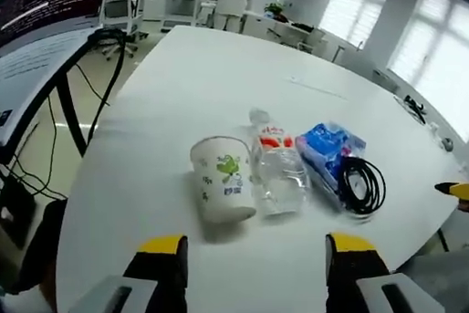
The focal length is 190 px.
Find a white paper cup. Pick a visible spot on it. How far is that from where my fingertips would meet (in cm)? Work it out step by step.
Where the fingertips would meet: pixel (252, 226), depth ≈ 12.4 cm
White paper cup: pixel (220, 158), depth ≈ 19.2 cm
Forward = object depth − fingertip depth = 19.2 − 12.4 = 6.8 cm
Right of the fingertips ≈ -3.4 cm
Down from the fingertips ≈ -4.5 cm
Total distance = √(forward² + right² + down²) = √(6.8² + (-3.4)² + (-4.5)²) = 8.8 cm
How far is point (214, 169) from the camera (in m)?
0.19
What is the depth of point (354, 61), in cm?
176.1
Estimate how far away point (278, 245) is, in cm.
20.7
